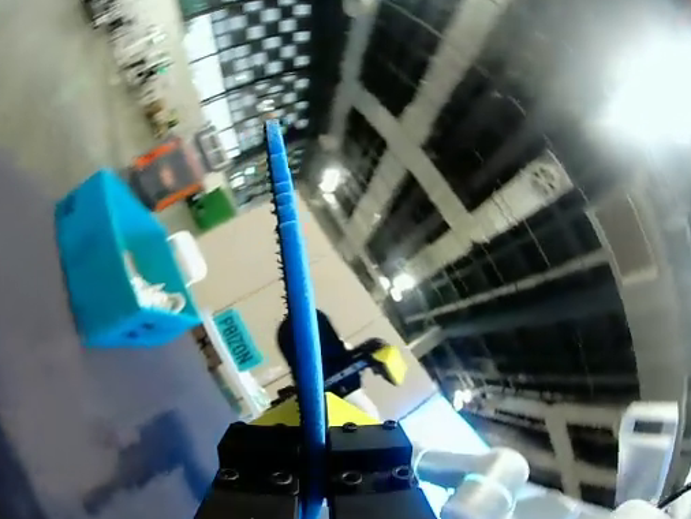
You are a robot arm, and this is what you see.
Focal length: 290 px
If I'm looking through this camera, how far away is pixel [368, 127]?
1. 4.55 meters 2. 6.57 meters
2
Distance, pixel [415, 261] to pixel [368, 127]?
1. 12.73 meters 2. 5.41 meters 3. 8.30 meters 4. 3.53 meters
4
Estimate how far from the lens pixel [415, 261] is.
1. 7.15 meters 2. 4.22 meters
1
